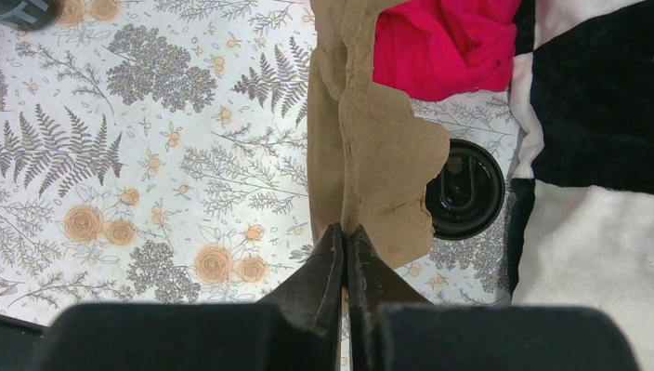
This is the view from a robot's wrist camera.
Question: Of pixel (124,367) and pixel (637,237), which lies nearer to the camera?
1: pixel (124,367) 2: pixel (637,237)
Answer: 1

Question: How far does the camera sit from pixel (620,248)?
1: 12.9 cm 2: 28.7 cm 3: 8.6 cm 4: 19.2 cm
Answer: 2

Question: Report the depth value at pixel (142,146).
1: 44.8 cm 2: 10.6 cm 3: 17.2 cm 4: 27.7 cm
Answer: 1

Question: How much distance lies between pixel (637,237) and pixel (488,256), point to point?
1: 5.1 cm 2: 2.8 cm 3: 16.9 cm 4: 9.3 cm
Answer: 3

